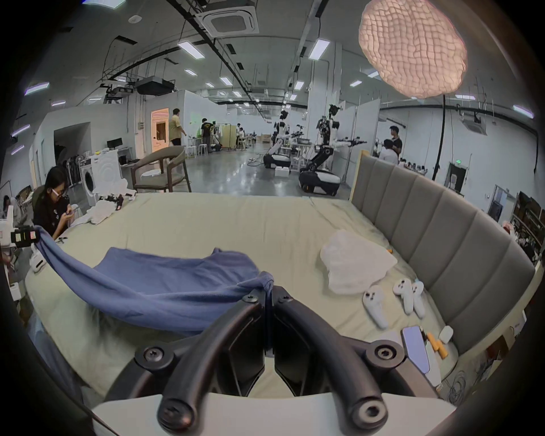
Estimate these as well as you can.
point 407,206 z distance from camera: 0.534 meters
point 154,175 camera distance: 1.549 meters
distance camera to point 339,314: 0.360 meters
